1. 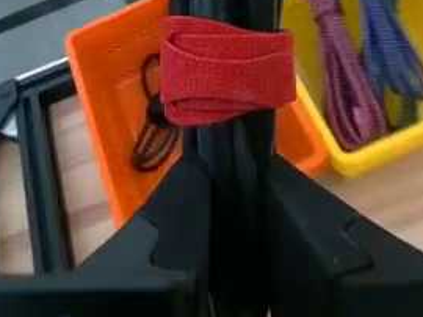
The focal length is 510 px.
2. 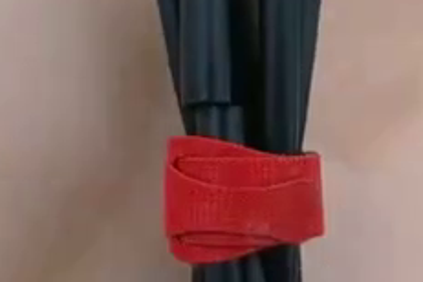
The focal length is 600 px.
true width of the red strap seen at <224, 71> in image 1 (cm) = 1.7
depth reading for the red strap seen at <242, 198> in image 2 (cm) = 8.4
